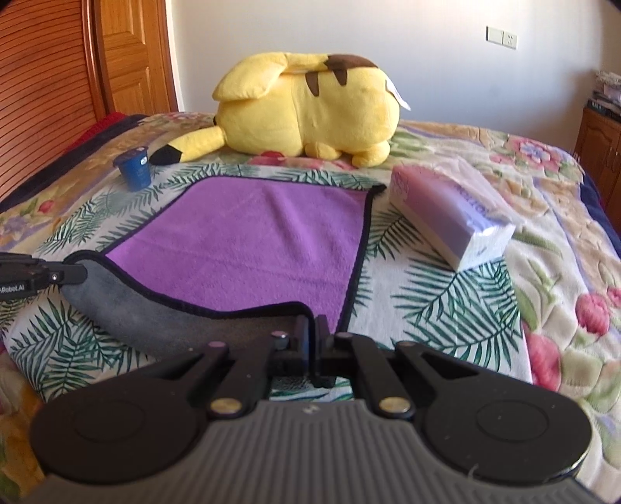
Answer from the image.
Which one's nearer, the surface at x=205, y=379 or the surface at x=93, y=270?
The surface at x=205, y=379.

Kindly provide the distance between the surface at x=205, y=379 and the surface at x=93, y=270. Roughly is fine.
20 cm.

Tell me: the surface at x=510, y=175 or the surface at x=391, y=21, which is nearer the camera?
The surface at x=510, y=175.

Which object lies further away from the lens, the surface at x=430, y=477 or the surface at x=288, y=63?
The surface at x=288, y=63.

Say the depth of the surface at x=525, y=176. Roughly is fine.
51 cm.

